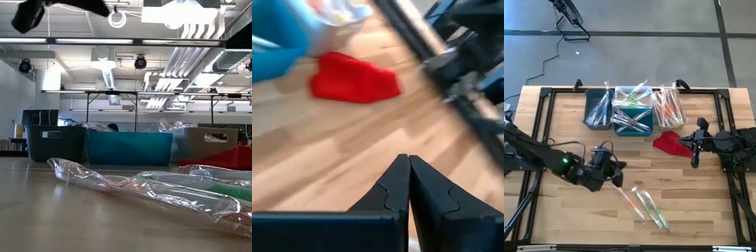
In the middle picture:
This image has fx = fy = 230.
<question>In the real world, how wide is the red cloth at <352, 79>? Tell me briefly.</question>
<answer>The width of the red cloth at <352, 79> is 3.1 inches.</answer>
